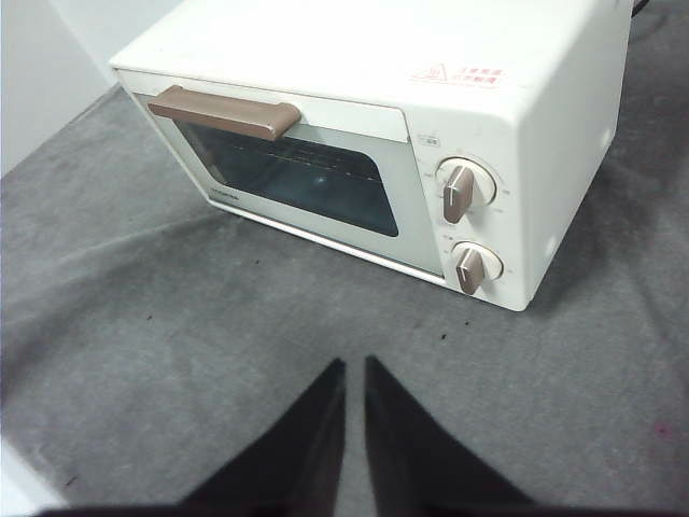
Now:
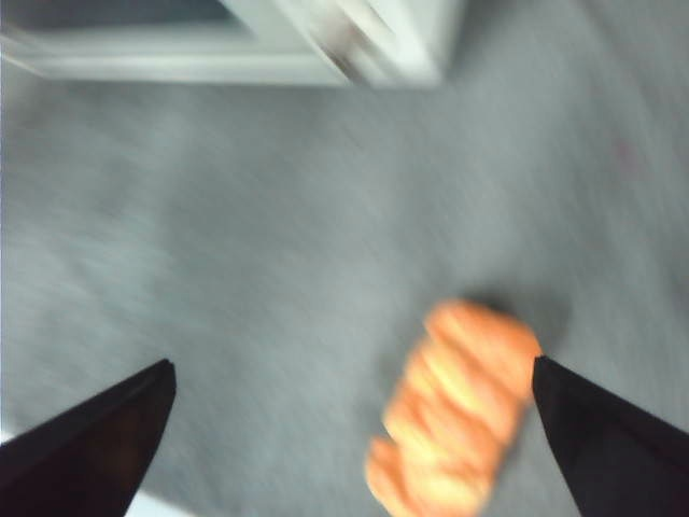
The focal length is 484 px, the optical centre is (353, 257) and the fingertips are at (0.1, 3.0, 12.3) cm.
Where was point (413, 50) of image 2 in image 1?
[516, 289]
